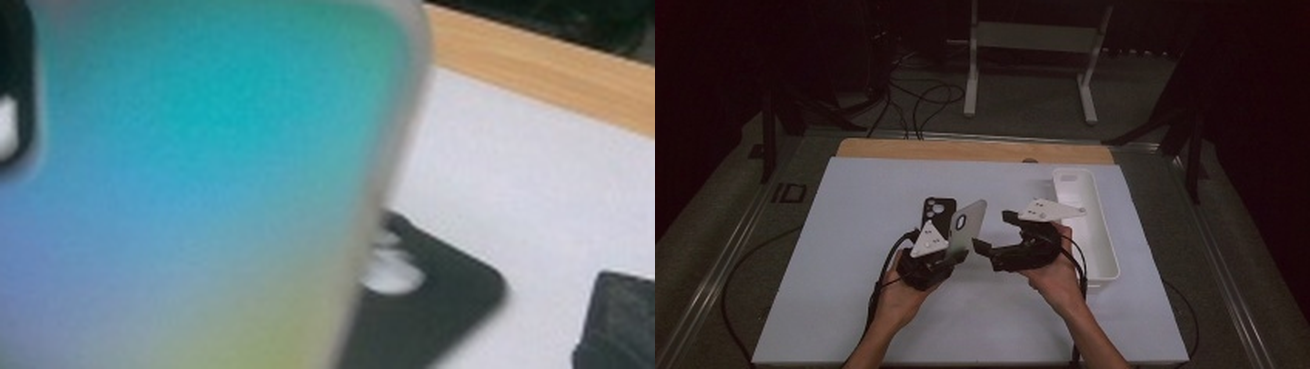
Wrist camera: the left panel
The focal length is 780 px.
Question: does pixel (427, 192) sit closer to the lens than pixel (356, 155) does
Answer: No.

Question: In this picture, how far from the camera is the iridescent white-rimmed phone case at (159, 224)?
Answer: The depth is 113 mm.

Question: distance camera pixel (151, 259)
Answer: Roughly 117 mm.

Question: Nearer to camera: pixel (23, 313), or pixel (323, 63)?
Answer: Going with pixel (323, 63).

